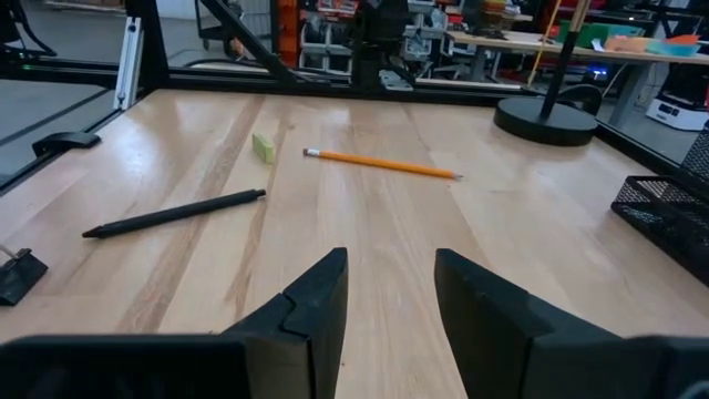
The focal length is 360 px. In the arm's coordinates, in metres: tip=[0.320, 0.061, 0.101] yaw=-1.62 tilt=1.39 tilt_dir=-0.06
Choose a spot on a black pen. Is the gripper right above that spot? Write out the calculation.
Black pen: at (141, 222)
Going straight down, the gripper lands: below the picture
Offset right in the picture ≈ -0.180 m
Offset up in the picture ≈ 0.155 m
Picture right, in the arm's axes = (cos(yaw), sin(yaw)) = (cos(-1.62), sin(-1.62)) = (-0.049, -0.999)
Picture up, in the arm's axes = (-sin(yaw), cos(yaw)) = (0.999, -0.049)
Move = offset right * picture right + offset up * picture up = -0.180 * (-0.049, -0.999) + 0.155 * (0.999, -0.049) = (0.164, 0.172) m
New position = tip + move = (0.320, 0.061) + (0.164, 0.172) = (0.484, 0.233) m
Distance to move = sqrt(0.164^2 + 0.172^2) = 0.238 m
Lined up (within 0.02 m)? 0.238 >= 0.02, so no
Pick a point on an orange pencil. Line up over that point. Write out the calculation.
Orange pencil: at (368, 161)
Going straight down, the gripper lands: below the picture
Offset right in the picture ≈ 0.008 m
Offset up in the picture ≈ 0.301 m
Picture right, in the arm's axes = (cos(yaw), sin(yaw)) = (cos(-1.62), sin(-1.62)) = (-0.049, -0.999)
Picture up, in the arm's axes = (-sin(yaw), cos(yaw)) = (0.999, -0.049)
Move = offset right * picture right + offset up * picture up = 0.008 * (-0.049, -0.999) + 0.301 * (0.999, -0.049) = (0.300, -0.023) m
New position = tip + move = (0.320, 0.061) + (0.300, -0.023) = (0.620, 0.038) m
Distance to move = sqrt(0.300^2 + (-0.023)^2) = 0.301 m
Lined up to begin with (within 0.02 m)? 0.301 >= 0.02, so no
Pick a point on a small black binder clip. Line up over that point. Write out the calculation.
Small black binder clip: at (23, 269)
Going straight down, the gripper lands: below the picture
Offset right in the picture ≈ -0.221 m
Offset up in the picture ≈ 0.090 m
Picture right, in the arm's axes = (cos(yaw), sin(yaw)) = (cos(-1.62), sin(-1.62)) = (-0.049, -0.999)
Picture up, in the arm's axes = (-sin(yaw), cos(yaw)) = (0.999, -0.049)
Move = offset right * picture right + offset up * picture up = -0.221 * (-0.049, -0.999) + 0.090 * (0.999, -0.049) = (0.101, 0.216) m
New position = tip + move = (0.320, 0.061) + (0.101, 0.216) = (0.421, 0.277) m
Distance to move = sqrt(0.101^2 + 0.216^2) = 0.238 m
Lined up to begin with (within 0.02 m)? 0.238 >= 0.02, so no
